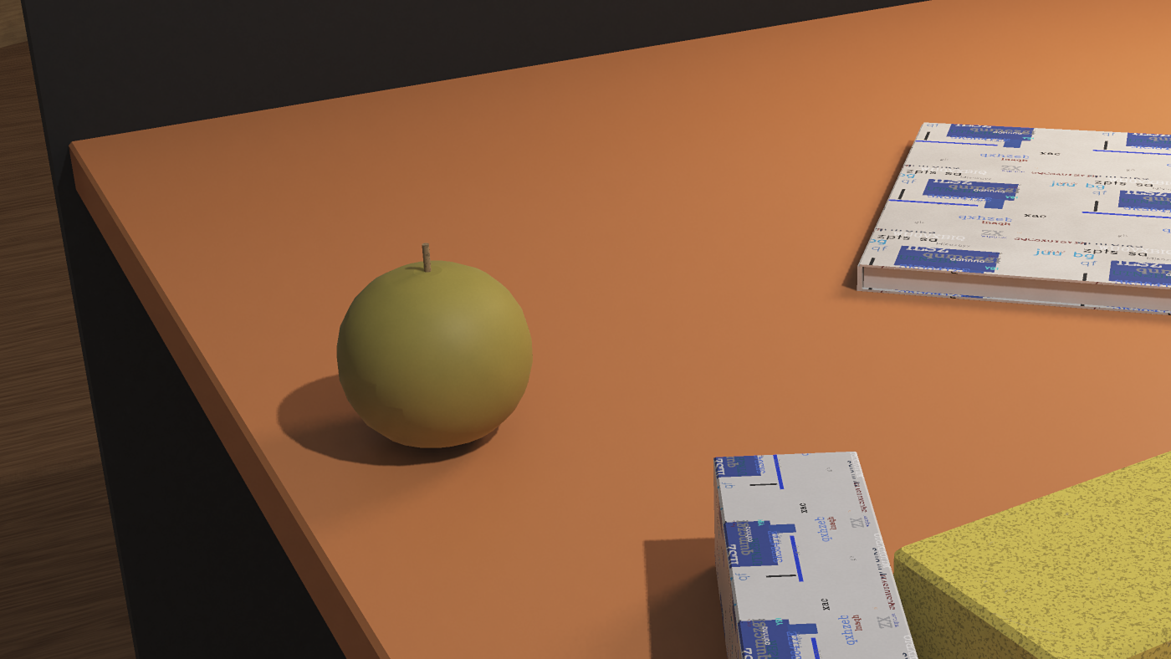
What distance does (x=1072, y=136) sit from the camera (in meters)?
0.903

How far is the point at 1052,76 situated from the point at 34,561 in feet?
4.078

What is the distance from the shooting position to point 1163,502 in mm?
523

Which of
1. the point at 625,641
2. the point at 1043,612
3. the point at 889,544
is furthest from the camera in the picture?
the point at 889,544

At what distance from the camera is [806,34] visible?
45.19 inches

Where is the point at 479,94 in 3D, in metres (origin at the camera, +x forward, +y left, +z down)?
(1.060, 0.062, -0.139)

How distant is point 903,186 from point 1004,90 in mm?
205

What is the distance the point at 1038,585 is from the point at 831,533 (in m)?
0.059

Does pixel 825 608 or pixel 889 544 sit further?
pixel 889 544

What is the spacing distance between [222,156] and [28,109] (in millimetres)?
2565

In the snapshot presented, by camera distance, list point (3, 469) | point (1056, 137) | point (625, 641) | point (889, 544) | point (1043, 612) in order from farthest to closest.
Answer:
point (3, 469) → point (1056, 137) → point (889, 544) → point (625, 641) → point (1043, 612)

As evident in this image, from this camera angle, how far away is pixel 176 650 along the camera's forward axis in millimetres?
1156

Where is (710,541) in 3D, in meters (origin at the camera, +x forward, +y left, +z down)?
(0.586, -0.041, 0.069)

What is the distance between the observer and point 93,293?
3.438 feet

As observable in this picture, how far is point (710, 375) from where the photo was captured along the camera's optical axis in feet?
2.294

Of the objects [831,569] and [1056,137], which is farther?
[1056,137]

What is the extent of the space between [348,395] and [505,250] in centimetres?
20.6

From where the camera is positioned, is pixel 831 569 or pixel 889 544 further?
pixel 889 544

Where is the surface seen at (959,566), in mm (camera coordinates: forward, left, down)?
(496, -103, 65)

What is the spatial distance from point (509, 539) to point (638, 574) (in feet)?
0.158

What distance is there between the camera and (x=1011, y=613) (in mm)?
474

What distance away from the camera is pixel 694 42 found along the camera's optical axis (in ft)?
3.751

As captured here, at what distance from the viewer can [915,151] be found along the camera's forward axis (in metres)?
0.893
